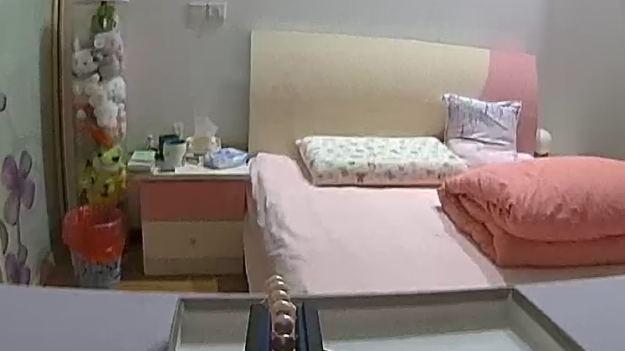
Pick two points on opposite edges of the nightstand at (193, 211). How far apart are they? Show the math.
Physical size ≈ 45.8 cm
Endpoints: (192, 165), (195, 274)
Size in the image = √((195 - 192)² + (274 - 165)²) = 109 px
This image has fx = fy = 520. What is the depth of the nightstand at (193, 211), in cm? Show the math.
Distance = focal length · physical size / size in the image = 520 · 45.8 / 109 = 218.5 cm
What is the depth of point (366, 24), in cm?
228.5
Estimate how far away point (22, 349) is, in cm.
38.2
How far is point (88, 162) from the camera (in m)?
2.116
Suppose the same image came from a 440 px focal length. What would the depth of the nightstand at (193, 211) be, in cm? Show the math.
Distance = focal length · physical size / size in the image = 440 · 45.8 / 109 = 184.9 cm
